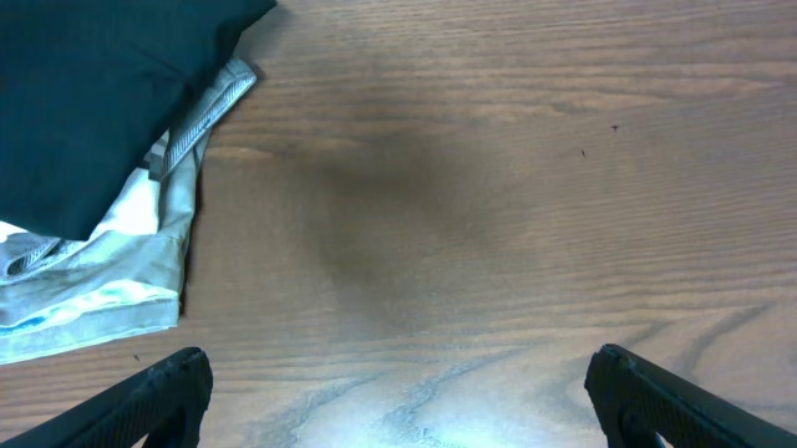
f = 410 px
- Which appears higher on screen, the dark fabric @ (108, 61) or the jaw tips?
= the dark fabric @ (108, 61)
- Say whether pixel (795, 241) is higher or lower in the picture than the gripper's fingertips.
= higher
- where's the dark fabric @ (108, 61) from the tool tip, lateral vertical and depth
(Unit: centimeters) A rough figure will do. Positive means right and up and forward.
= (-18, 5, 19)
